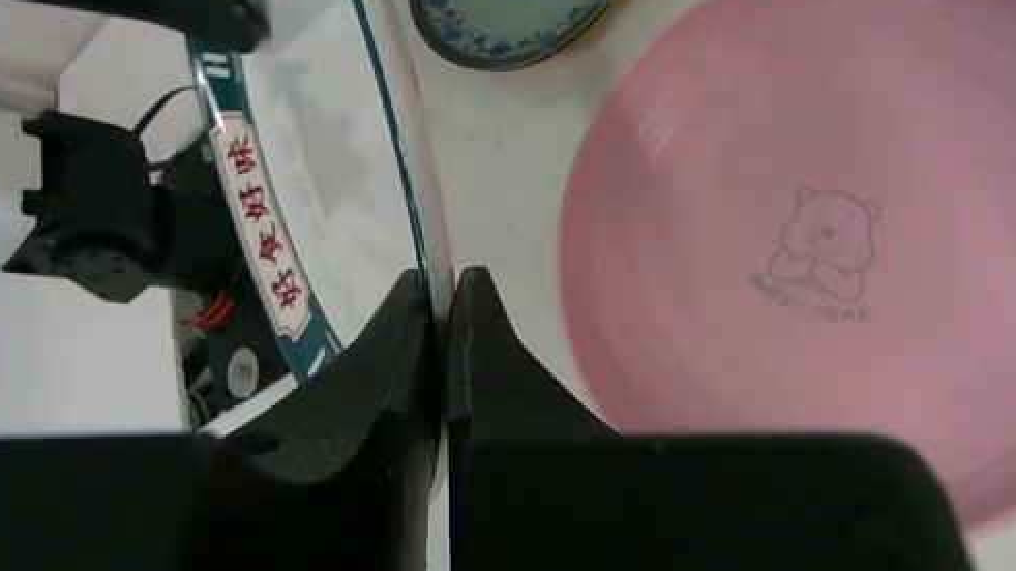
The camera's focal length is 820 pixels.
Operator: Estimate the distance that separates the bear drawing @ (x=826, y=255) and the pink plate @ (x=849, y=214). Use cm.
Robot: 1.7 cm
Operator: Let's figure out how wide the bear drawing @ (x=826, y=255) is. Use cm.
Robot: 3.1 cm
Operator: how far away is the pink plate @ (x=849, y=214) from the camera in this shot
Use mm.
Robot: 288 mm
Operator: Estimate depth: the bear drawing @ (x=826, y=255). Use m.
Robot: 0.291 m
